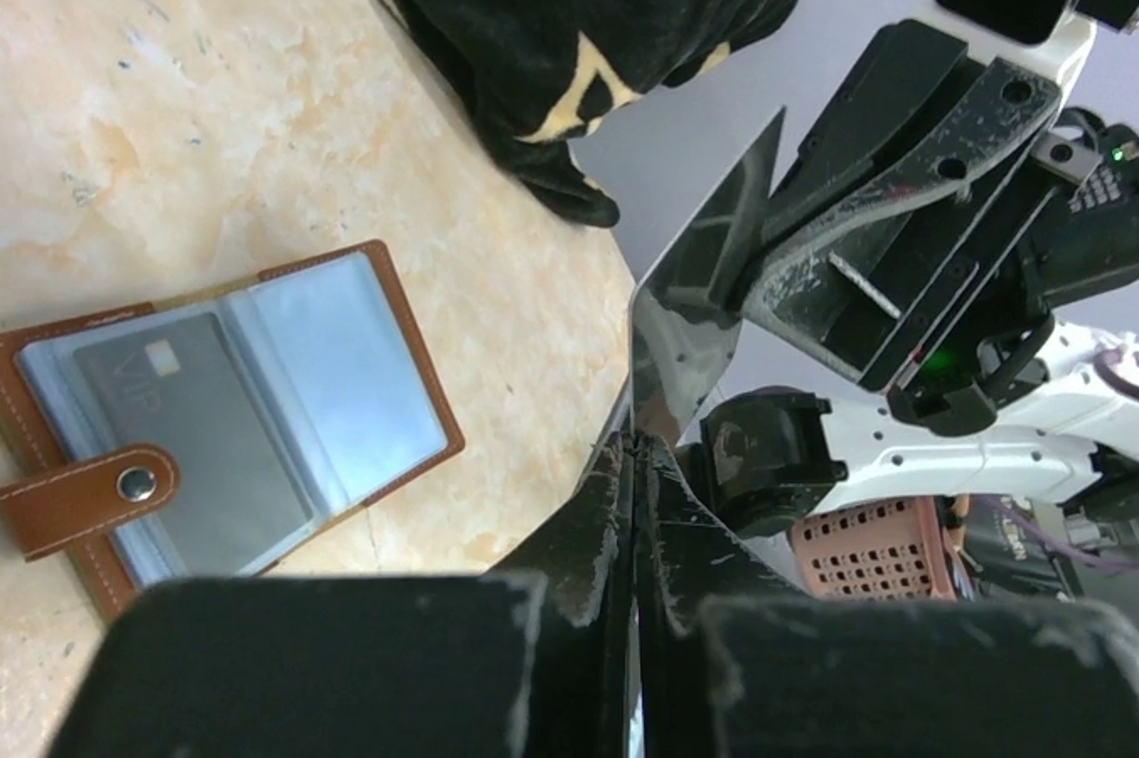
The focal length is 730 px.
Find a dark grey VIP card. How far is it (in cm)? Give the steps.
Pixel: (164, 378)
Endpoints: (142, 332), (256, 559)
Size in pixels = sqrt((256 - 142)^2 + (559 - 332)^2) = 254 px
Physical size: about 8.5 cm
Depth = focal length * physical size / size in pixels = 730 * 8.5 / 254 = 24.4 cm
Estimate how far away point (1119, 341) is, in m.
0.42
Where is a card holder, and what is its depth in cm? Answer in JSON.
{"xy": [258, 386], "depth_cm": 27.0}
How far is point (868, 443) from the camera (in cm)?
46.9
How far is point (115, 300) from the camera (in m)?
0.24
